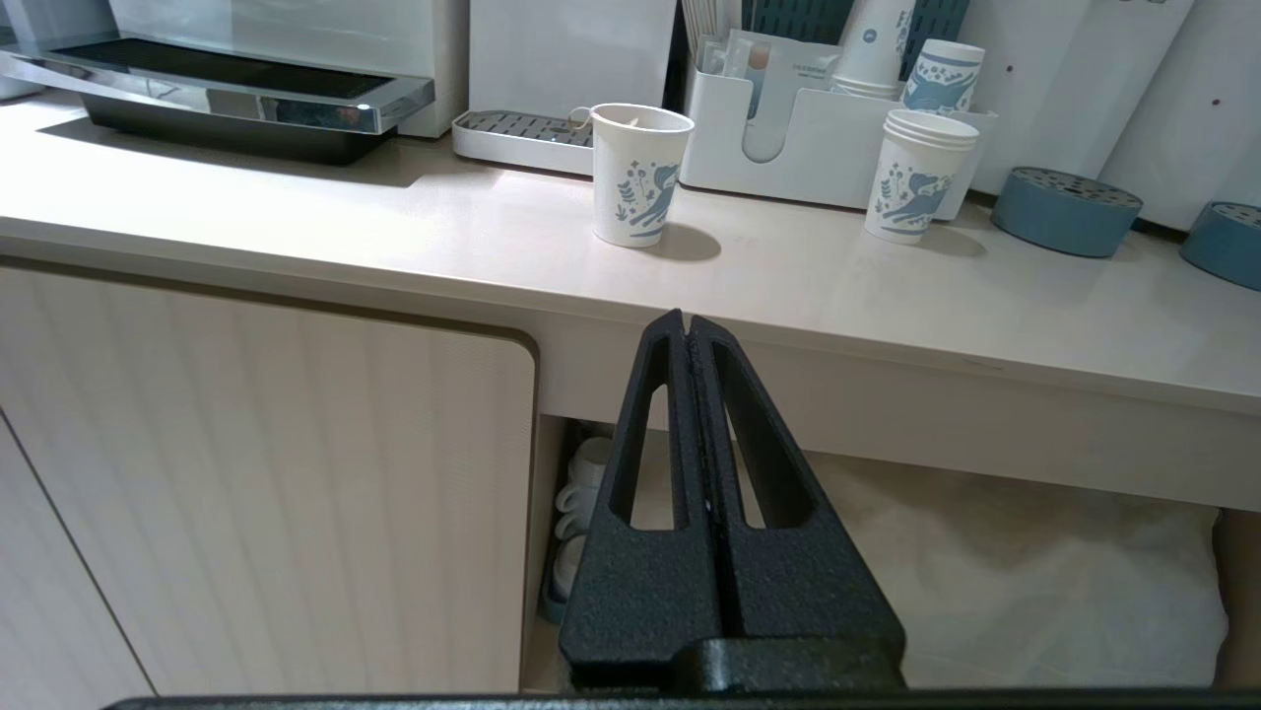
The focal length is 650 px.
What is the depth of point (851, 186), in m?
0.609
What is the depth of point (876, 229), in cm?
57.7
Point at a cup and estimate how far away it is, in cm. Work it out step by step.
Location: (930, 141)
Edge pixels: (908, 243), (934, 114)
Size in pixels = √((934 - 908)² + (243 - 114)²) = 132 px
Actual size ≈ 11.3 cm
Distance from the camera = focal length · actual size / size in pixels = 650 · 11.3 / 132 = 55.6 cm
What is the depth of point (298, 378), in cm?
45.1
